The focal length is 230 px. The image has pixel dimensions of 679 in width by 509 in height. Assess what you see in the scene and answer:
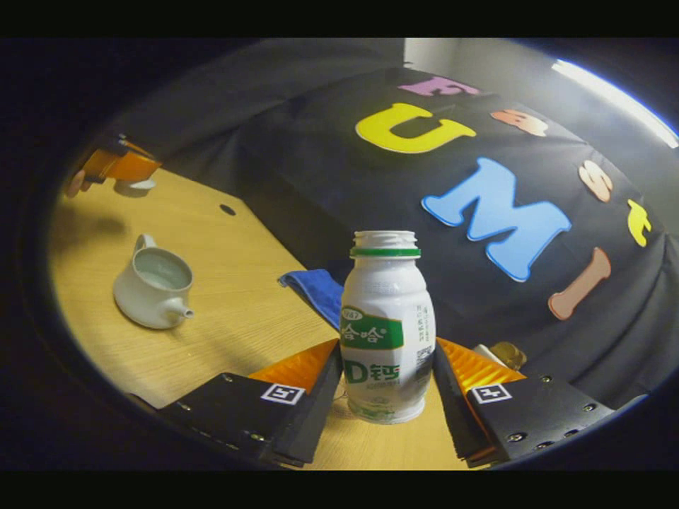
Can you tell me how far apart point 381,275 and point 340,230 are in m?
0.495

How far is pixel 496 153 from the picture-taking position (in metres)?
0.474

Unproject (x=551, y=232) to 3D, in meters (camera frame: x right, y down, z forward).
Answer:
(0.519, -0.084, 0.401)

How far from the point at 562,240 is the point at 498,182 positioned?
0.802 feet

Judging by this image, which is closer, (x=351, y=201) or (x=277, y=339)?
(x=277, y=339)

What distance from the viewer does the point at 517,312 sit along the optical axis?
1.361 feet

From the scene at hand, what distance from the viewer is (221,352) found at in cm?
18.3

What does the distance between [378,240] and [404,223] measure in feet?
1.469

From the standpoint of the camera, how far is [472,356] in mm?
101

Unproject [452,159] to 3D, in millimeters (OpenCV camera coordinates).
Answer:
(280, -294, 514)

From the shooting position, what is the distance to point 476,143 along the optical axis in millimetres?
495

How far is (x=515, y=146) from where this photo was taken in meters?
0.452

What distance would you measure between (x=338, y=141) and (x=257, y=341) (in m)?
0.652

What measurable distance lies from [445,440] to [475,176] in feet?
2.122

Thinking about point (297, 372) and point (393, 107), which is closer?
point (297, 372)

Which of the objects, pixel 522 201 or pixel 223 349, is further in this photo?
pixel 522 201

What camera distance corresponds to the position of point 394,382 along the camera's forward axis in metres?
0.108

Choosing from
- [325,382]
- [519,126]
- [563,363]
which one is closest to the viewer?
[325,382]

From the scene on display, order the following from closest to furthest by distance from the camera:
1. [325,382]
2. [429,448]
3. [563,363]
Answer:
1. [325,382]
2. [429,448]
3. [563,363]

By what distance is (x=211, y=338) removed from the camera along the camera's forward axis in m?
0.190

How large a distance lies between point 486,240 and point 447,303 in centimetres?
19.6

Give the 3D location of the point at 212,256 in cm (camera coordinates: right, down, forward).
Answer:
(-20.2, -0.1, 32.8)

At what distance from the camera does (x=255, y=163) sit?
69.3 centimetres
